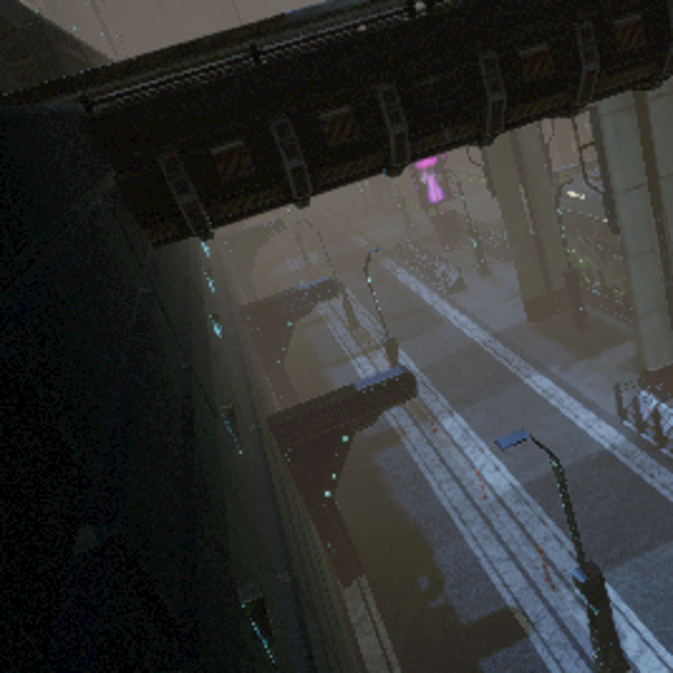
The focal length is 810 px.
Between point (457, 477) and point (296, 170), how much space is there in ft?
50.5

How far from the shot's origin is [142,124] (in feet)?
33.3

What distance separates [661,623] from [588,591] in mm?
2845

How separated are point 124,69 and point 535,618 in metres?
13.1

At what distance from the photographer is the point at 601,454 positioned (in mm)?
22269

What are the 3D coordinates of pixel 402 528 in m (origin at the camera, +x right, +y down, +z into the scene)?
(1.82, 5.46, 22.49)

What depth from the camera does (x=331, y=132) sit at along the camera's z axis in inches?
419

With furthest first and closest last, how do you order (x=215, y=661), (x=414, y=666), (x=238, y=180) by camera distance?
(x=414, y=666)
(x=238, y=180)
(x=215, y=661)

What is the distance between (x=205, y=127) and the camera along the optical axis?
10497mm

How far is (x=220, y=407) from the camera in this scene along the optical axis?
13.1 meters

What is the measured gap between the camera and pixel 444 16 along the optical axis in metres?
10.3

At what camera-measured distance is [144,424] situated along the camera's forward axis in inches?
236

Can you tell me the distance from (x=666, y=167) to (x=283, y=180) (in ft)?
48.3

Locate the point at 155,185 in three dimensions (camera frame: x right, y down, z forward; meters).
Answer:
(-1.99, -1.63, 10.52)

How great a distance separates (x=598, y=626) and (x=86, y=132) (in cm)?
1117

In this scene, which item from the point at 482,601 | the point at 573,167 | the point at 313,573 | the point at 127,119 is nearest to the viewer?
the point at 127,119

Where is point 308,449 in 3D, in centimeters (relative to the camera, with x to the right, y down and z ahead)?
(-61, 278, 1962)

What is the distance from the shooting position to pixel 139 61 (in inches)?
365

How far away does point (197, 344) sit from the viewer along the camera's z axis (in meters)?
12.0

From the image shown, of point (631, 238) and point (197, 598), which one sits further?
point (631, 238)

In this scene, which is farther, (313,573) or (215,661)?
(313,573)

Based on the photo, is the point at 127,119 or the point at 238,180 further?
the point at 238,180

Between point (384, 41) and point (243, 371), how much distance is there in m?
11.3
